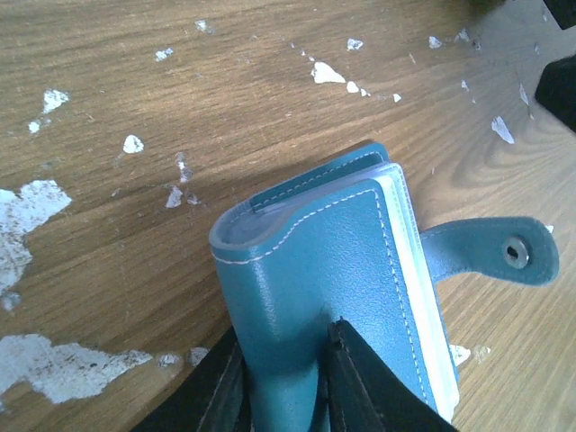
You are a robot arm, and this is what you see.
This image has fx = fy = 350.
To line the gripper up with the card holder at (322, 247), it should move 0.8 cm right and 2.9 cm up.
